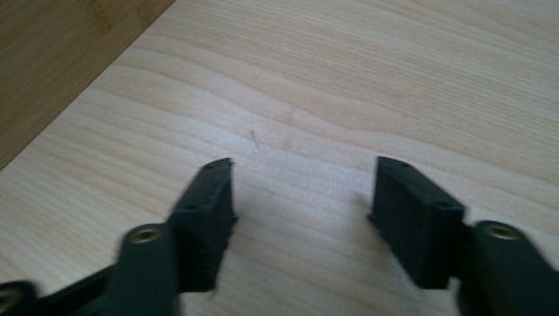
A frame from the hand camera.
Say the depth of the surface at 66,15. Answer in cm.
12.0
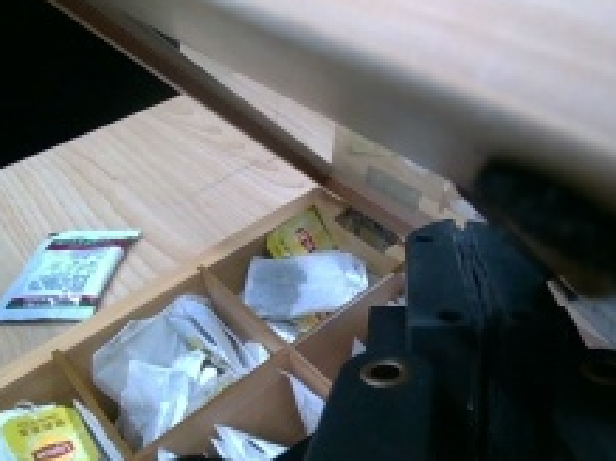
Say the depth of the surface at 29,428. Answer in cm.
25.7
